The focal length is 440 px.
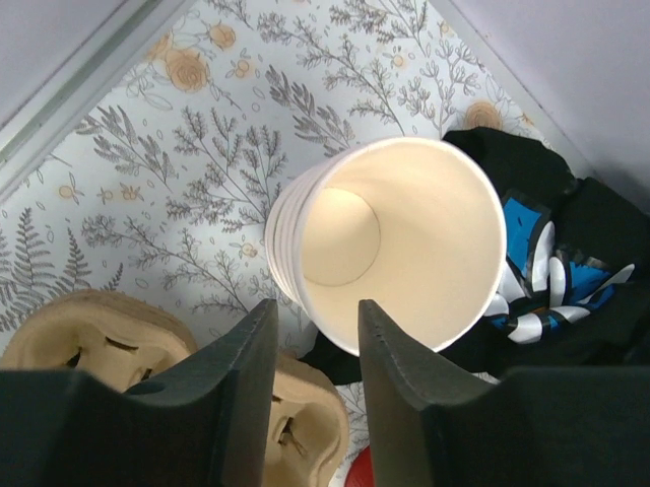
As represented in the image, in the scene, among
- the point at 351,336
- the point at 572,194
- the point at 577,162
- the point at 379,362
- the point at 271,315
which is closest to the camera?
the point at 379,362

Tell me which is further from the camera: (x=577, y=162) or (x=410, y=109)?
(x=577, y=162)

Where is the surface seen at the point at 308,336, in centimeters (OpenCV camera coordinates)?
(-1.4, 7.7, 36.1)

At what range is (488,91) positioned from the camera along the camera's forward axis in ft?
1.294

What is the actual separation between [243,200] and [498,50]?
0.885 feet

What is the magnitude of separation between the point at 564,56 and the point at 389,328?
14.11 inches

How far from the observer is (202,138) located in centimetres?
33.2

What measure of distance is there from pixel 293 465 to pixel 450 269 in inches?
7.77

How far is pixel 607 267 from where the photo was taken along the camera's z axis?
1.225 feet

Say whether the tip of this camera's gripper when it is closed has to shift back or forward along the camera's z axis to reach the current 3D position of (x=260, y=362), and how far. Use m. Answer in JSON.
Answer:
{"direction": "back", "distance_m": 0.047}

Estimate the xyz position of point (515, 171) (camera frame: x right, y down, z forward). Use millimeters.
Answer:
(156, -59, 357)

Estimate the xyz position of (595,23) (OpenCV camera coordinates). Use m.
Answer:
(0.201, -0.163, 0.321)

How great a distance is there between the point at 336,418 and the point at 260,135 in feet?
0.710

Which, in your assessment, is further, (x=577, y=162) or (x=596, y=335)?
(x=577, y=162)

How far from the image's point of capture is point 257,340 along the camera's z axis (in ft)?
0.337

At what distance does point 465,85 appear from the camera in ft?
1.273

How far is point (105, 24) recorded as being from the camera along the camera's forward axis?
32.6 centimetres

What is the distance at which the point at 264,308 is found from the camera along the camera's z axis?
5.22 inches

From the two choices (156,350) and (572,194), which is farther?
(572,194)

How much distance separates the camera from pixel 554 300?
0.381 metres

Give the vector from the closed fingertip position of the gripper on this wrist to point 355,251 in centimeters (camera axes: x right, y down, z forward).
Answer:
(2.1, -1.6, 12.5)

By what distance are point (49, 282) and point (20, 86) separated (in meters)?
0.142

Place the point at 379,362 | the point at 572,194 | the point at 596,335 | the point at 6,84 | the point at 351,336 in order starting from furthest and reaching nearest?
the point at 572,194 > the point at 596,335 > the point at 6,84 > the point at 351,336 > the point at 379,362

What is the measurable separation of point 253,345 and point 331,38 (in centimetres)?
31.8

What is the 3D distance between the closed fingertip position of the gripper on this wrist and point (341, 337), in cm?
2.7

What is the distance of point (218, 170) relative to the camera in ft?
1.103

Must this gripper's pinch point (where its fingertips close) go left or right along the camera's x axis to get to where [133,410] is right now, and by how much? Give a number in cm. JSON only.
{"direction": "left", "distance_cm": 1.7}
